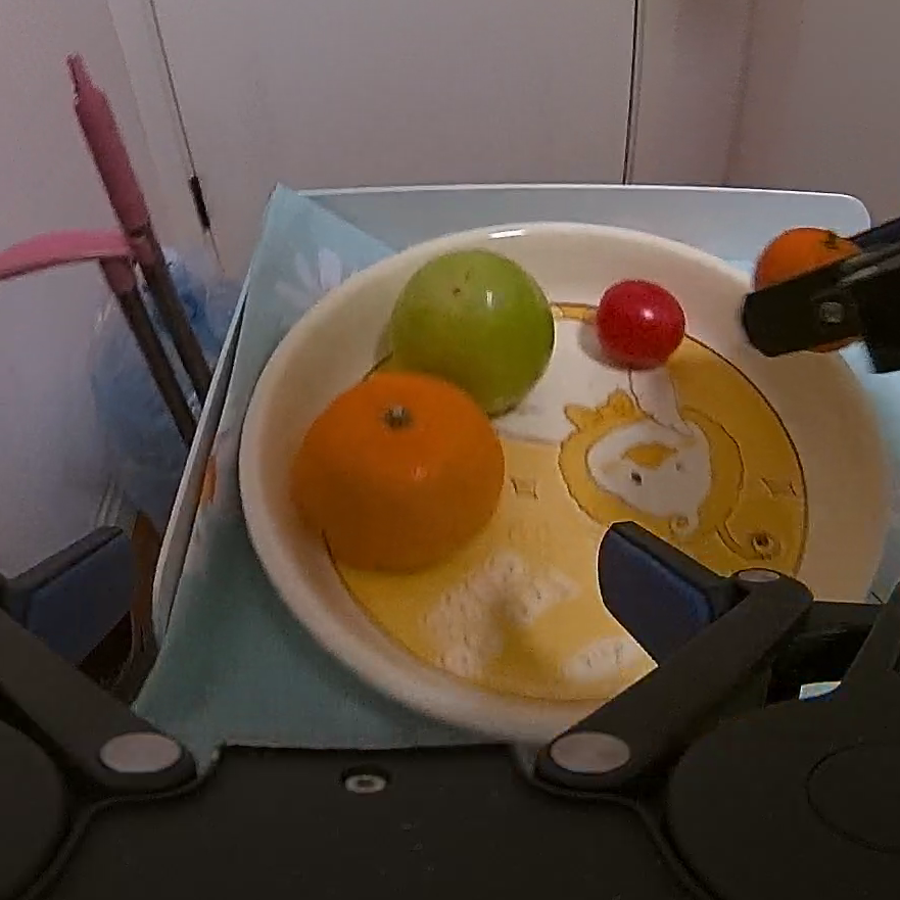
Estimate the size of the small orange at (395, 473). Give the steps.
Real size ≈ 5.6 cm
Opposite edges: (321, 533), (478, 408)
Apparent size = √((478 - 321)² + (533 - 408)²) = 201 px
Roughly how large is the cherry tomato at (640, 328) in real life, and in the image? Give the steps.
Real size ≈ 3.1 cm
Opposite edges: (640, 280), (640, 368)
Apparent size = 368 - 280 = 88 px
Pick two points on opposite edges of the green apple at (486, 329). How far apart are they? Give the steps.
Real size ≈ 5.3 cm
Opposite edges: (405, 287), (547, 362)
Apparent size = √((547 - 405)² + (362 - 287)²) = 161 px
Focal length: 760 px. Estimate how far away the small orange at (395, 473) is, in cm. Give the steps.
Depth = focal length × real size / apparent size = 760 × 5.6 / 201 = 21.2 cm
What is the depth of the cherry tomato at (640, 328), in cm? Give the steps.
Depth = focal length × real size / apparent size = 760 × 3.1 / 88 = 26.8 cm
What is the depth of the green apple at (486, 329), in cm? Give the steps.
Depth = focal length × real size / apparent size = 760 × 5.3 / 161 = 25.0 cm
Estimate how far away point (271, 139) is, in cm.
125.2
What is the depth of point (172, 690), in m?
0.182
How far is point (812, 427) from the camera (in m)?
0.224
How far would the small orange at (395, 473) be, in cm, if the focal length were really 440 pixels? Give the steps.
Depth = focal length × real size / apparent size = 440 × 5.6 / 201 = 12.3 cm
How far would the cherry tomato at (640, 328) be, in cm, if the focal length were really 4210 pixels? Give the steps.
Depth = focal length × real size / apparent size = 4210 × 3.1 / 88 = 148.3 cm
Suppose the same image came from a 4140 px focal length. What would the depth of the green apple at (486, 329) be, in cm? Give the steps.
Depth = focal length × real size / apparent size = 4140 × 5.3 / 161 = 136.3 cm
